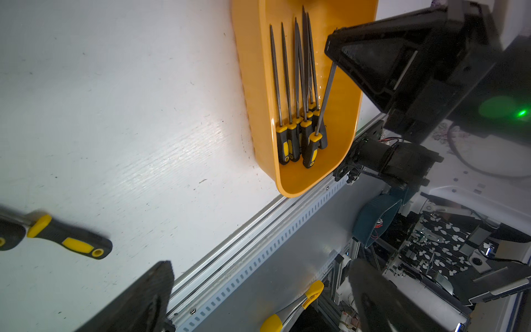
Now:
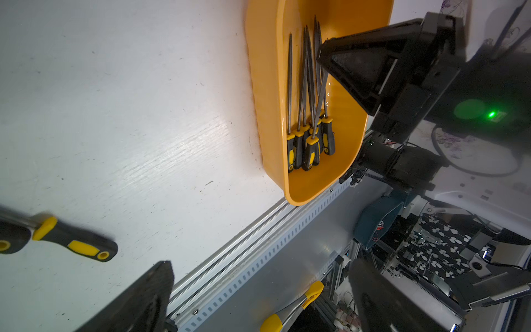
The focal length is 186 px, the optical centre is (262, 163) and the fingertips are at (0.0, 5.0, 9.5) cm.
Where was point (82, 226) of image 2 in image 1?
[76, 224]
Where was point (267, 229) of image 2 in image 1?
[263, 227]
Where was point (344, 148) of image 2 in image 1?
[336, 141]
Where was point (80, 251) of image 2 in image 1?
[74, 248]
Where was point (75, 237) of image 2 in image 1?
[69, 234]
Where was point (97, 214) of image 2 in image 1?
[91, 212]
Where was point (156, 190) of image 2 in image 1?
[149, 188]
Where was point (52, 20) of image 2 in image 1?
[44, 22]
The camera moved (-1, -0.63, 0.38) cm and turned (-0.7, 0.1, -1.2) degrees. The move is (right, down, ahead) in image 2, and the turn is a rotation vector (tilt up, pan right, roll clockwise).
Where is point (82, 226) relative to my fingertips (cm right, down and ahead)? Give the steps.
Match in image 1: (76, 224)
Lens distortion: small
With the camera's turn undone = (76, 224) rotated by (0.7, -0.1, 1.2) degrees = (75, 218)
Disparity in y = 218 - 226 = -8 px, too small to triangulate
Depth by eye ~ 16.6 cm
Right of the camera ~ -16.2 cm
Down from the camera ~ 5.3 cm
From the fingertips = (right, down, depth) - fingertips = (-16.2, 5.3, 16.6) - (0.0, 5.0, 9.5) = (-16.2, 0.3, 7.1) cm
Between the fingers? no
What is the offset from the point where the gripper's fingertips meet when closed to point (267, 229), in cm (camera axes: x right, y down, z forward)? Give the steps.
Match in image 1: (263, 227)
Lens distortion: small
With the camera's turn undone = (263, 227) rotated by (0.7, -0.1, 1.2) degrees = (261, 224)
Disparity in x = 261 - 267 = -6 px, too small to triangulate
Depth by eye ~ 35.3 cm
Right of the camera ~ 0.9 cm
Down from the camera ~ 11.7 cm
From the fingertips = (right, down, depth) - fingertips = (0.9, 11.7, 35.3) - (0.0, 5.0, 9.5) = (0.9, 6.7, 25.8) cm
Between the fingers? no
